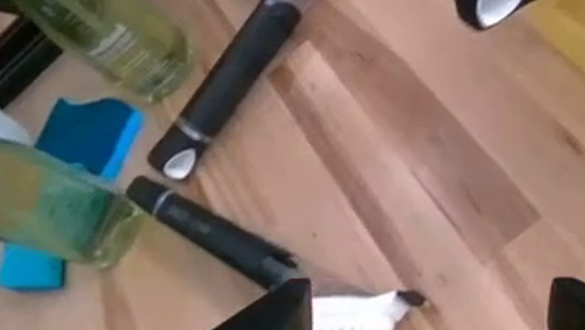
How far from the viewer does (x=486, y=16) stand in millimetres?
265

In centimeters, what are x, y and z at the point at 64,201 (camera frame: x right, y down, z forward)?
(-15.7, 2.6, 43.2)

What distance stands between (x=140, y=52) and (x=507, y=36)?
0.295m

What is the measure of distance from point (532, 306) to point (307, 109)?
0.215m

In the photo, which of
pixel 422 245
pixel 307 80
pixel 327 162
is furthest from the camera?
pixel 307 80

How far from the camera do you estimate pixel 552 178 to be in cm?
30.8

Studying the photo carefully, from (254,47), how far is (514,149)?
0.214m

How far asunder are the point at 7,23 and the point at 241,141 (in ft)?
1.307

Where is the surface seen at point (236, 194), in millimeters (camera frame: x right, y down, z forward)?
(-39, 22, 432)

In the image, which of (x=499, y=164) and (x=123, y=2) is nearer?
(x=499, y=164)

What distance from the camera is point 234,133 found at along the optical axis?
457 millimetres

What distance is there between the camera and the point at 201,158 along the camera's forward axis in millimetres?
467

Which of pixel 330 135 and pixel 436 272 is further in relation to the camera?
pixel 330 135

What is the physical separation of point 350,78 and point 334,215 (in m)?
0.104

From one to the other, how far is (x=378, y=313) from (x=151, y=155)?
8.99 inches

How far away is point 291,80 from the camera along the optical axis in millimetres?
447

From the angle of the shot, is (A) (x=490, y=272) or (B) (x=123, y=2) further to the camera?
(B) (x=123, y=2)

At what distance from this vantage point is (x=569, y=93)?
321 mm

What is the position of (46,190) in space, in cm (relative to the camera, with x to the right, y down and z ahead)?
(-16.4, 1.8, 42.1)

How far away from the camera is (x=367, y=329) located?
299 millimetres

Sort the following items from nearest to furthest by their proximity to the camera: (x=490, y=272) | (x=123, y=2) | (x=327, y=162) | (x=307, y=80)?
1. (x=490, y=272)
2. (x=327, y=162)
3. (x=307, y=80)
4. (x=123, y=2)

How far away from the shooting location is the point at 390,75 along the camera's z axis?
0.398m

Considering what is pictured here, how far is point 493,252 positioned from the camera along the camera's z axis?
1.015 ft
